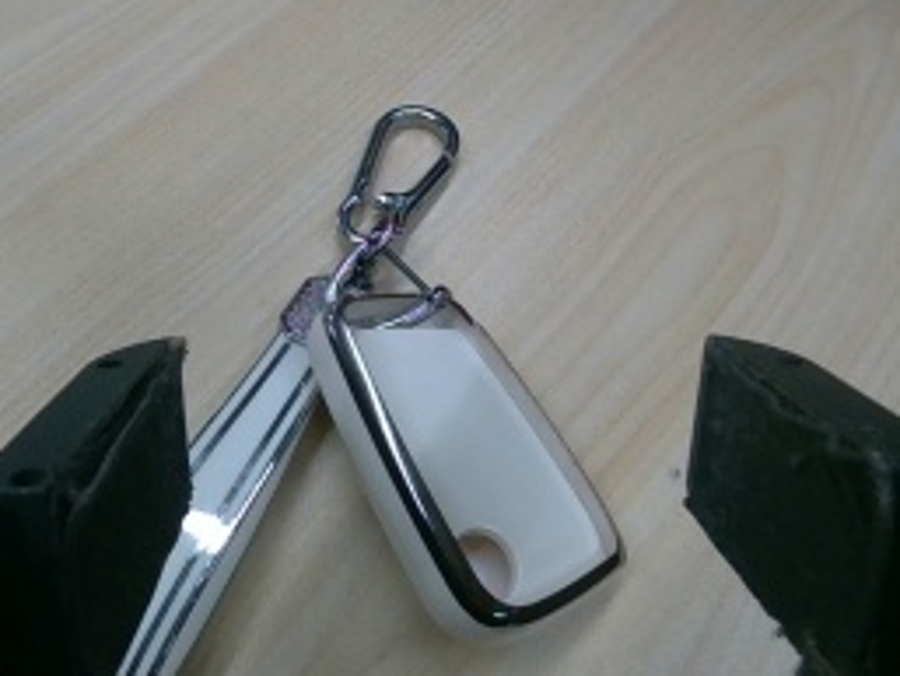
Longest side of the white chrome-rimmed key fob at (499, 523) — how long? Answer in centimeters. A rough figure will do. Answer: roughly 7 cm
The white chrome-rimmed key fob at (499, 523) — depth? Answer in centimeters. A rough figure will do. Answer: roughly 13 cm
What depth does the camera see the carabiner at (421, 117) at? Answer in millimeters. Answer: roughly 195 mm
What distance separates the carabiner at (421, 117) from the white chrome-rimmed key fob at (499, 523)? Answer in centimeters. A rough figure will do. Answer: roughly 11 cm
